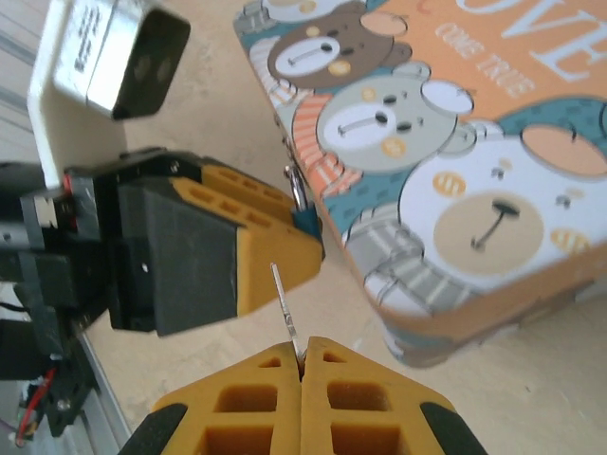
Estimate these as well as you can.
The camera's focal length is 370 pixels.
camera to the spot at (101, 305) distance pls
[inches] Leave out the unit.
5.6
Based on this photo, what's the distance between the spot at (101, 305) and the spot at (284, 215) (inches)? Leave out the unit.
3.3
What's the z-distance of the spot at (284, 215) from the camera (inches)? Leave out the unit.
6.9
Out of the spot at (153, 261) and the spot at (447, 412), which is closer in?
spot at (447, 412)
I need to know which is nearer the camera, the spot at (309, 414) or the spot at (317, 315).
spot at (309, 414)
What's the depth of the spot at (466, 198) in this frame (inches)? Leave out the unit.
3.7
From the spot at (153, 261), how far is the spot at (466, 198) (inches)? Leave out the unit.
4.2
